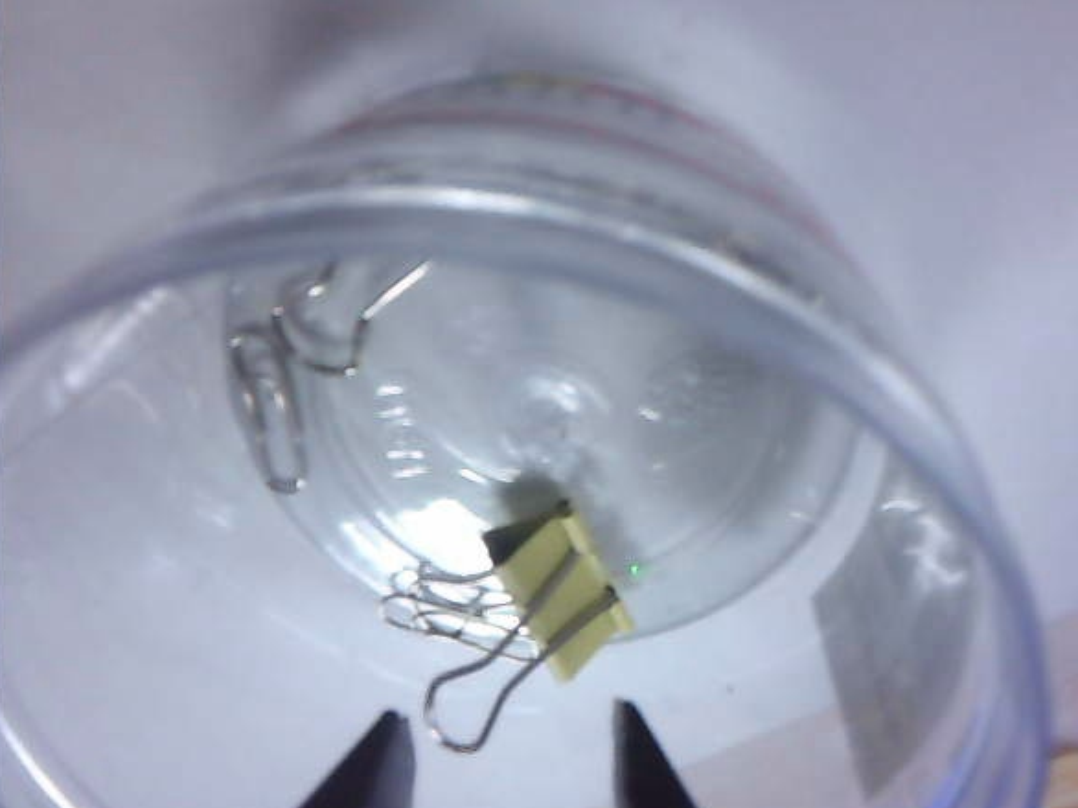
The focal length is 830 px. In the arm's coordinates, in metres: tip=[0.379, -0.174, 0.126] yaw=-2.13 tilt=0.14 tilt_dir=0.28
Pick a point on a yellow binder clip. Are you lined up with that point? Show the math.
Yellow binder clip: pixel (560, 589)
Spot straight below the gripper: (567, 522)
Offset right in the picture ≈ -0.001 m
Offset up in the picture ≈ -0.012 m
Picture right, in the arm's axes = (cos(yaw), sin(yaw)) = (cos(-2.13), sin(-2.13)) = (-0.531, -0.848)
Picture up, in the arm's axes = (-sin(yaw), cos(yaw)) = (0.848, -0.531)
Move = offset right * picture right + offset up * picture up = -0.001 * (-0.531, -0.848) + (-0.012) * (0.848, -0.531) = (-0.010, 0.007) m
Target = tip + move = (0.379, -0.174) + (-0.010, 0.007) = (0.369, -0.167) m
Length of the move = sqrt((-0.010)^2 + 0.007^2) = 0.012 m
Lined up (within 0.02 m)? 0.012 < 0.02, so yes
